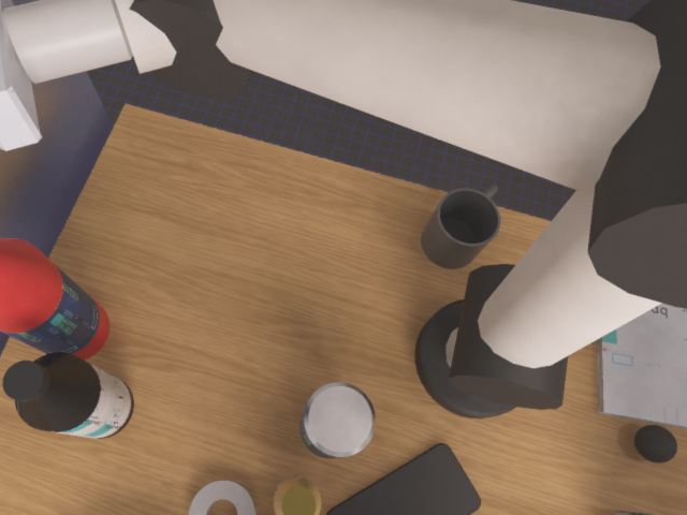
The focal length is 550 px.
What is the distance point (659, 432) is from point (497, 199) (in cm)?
90.5

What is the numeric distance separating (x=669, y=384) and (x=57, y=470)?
27.14 inches

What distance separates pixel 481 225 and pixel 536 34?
446mm

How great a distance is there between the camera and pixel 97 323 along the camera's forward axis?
58.3 cm

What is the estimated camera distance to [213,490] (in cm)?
56.3

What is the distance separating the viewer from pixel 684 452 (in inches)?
25.68

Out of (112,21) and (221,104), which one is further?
(221,104)

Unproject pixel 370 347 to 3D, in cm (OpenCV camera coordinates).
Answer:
(3.2, 10.5, 65.4)

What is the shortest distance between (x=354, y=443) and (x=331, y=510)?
5.16 inches

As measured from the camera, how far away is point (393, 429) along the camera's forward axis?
0.62 metres

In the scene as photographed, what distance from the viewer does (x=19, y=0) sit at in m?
0.55

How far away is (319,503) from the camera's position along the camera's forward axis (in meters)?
0.51

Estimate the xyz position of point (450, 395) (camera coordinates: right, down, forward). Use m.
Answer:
(0.115, 0.149, 0.610)

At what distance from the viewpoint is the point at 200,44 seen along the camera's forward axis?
15.49 inches

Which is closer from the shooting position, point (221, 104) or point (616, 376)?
point (616, 376)

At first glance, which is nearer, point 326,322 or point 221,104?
point 326,322

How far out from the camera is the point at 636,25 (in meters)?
0.26
